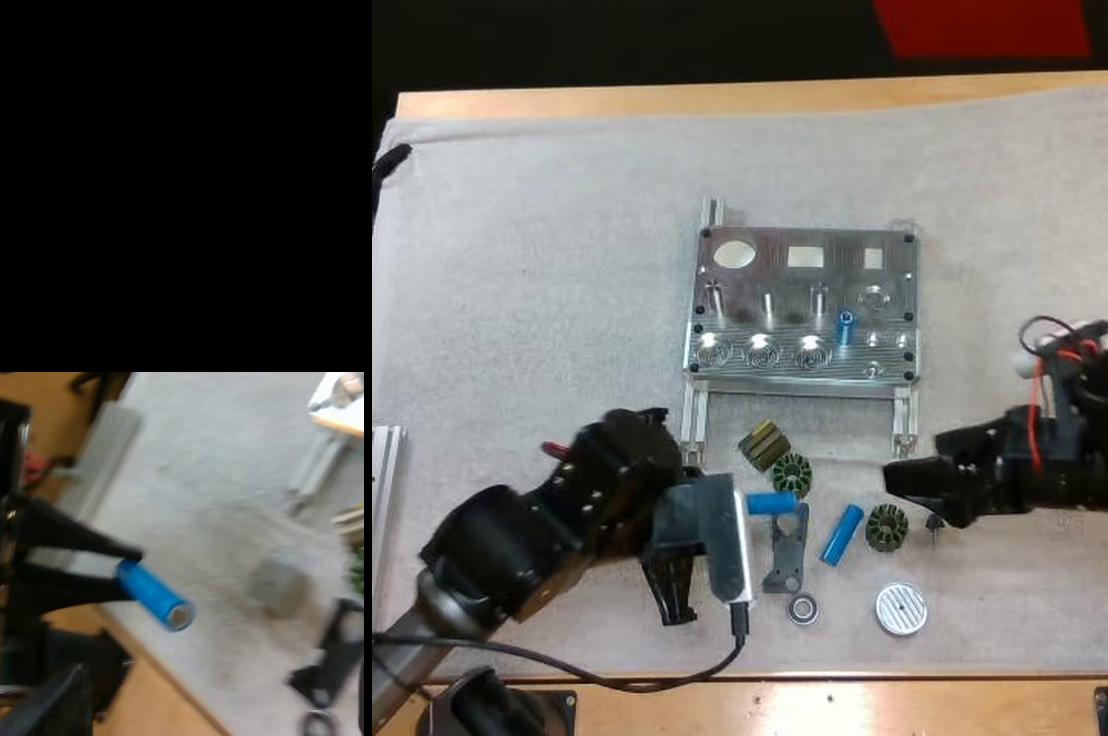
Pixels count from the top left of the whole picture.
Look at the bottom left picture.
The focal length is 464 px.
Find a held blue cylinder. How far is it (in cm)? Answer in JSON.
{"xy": [155, 594], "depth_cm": 23.9}
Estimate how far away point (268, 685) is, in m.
0.415
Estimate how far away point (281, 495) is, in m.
0.463
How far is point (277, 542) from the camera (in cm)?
45.0
